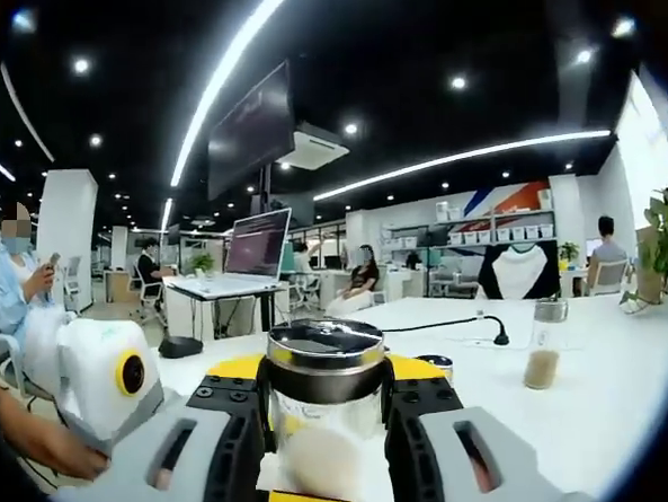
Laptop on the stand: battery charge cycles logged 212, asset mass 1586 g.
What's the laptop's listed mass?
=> The laptop's listed mass is 1586 g.
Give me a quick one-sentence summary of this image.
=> A wide-angle view of a busy open-plan office with a black ceiling and strip lights, seen from a gripper at a white table, with people sitting around the room.
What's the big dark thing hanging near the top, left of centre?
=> A flat display screen
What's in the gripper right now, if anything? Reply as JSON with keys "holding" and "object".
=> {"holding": true, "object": "clear jar with a shiny metal lid"}
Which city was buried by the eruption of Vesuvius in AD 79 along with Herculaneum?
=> Pompeii
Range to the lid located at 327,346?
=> 0.3 ft.
